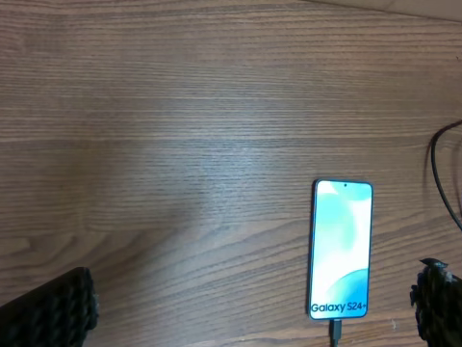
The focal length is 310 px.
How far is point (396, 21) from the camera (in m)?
0.399
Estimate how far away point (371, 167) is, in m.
0.382
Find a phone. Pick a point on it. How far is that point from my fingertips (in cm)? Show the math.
Where the fingertips would meet: pixel (243, 285), depth ≈ 9.5 cm
Phone: pixel (343, 205), depth ≈ 35.9 cm
Ahead = object depth - fingertip depth = 35.9 - 9.5 = 26.4 cm
Right of the fingertips ≈ 11.2 cm
Down from the fingertips ≈ 0.3 cm
Total distance = sqrt(ahead^2 + right^2 + down^2) = sqrt(26.4^2 + 11.2^2 + 0.3^2) = 28.7 cm
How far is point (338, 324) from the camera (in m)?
0.358
